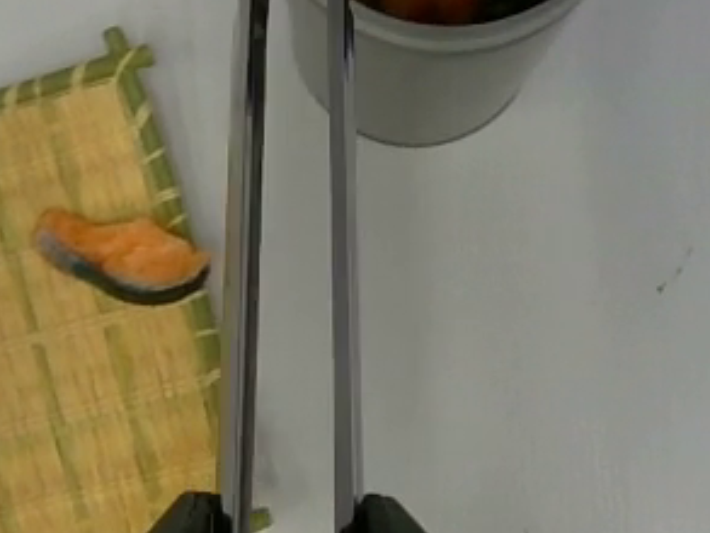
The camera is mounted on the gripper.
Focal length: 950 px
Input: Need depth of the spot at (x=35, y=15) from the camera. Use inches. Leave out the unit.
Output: 16.5
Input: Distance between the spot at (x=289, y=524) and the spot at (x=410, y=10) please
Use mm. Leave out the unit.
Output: 217
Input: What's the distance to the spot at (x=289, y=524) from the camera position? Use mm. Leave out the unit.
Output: 404
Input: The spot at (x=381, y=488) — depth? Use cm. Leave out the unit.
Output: 40.6
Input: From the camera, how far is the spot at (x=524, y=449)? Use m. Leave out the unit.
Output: 0.408
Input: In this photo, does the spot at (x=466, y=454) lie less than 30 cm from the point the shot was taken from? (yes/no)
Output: No
